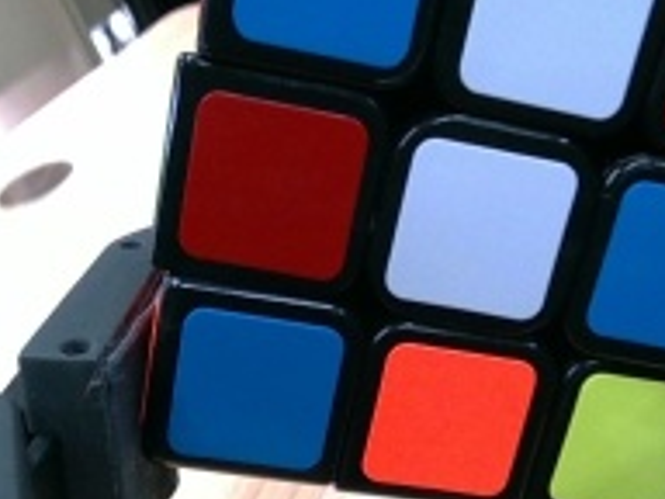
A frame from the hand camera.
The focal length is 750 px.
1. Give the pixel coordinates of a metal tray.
I don't see any metal tray in this image.
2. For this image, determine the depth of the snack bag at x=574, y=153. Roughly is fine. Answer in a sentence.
I can't find the snack bag in this picture.
